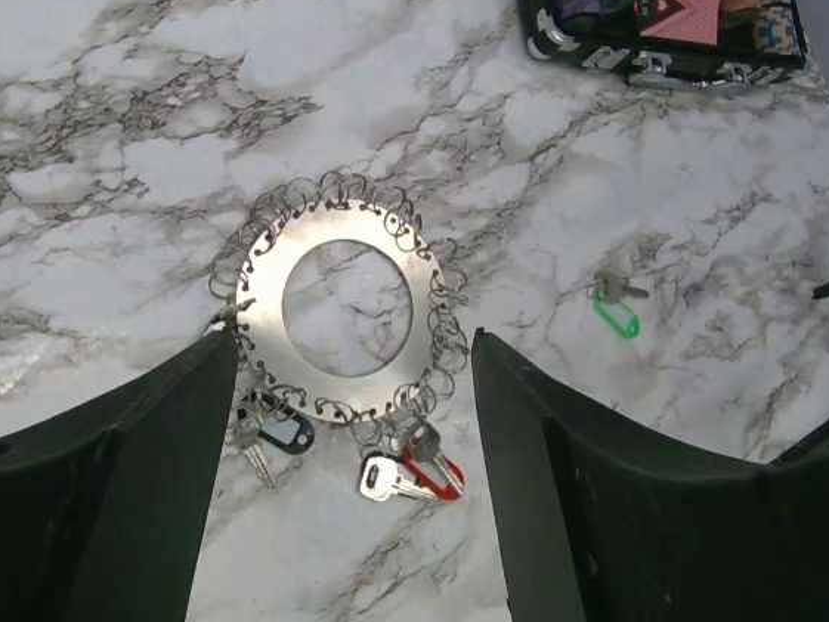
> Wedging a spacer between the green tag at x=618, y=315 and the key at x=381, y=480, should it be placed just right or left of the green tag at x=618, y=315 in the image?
left
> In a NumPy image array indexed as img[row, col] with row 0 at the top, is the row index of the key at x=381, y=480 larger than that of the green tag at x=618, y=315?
yes
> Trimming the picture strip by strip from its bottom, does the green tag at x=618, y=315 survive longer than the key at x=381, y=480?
yes
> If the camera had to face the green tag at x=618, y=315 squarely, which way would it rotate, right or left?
right
